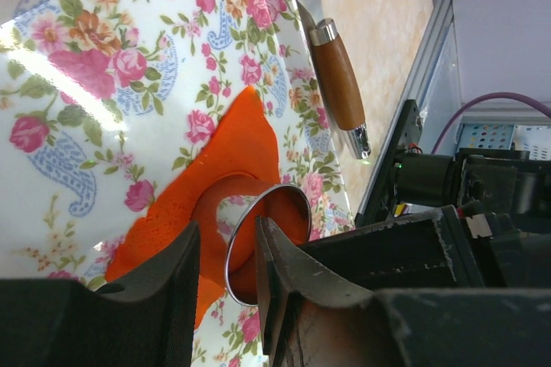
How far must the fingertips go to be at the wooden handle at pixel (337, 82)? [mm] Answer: 166 mm.
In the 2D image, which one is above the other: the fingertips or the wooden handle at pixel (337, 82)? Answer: The wooden handle at pixel (337, 82).
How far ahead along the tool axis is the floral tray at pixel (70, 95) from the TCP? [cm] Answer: 3.0 cm.
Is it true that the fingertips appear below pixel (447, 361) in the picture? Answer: No.
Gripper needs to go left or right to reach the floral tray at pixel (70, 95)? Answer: Left.
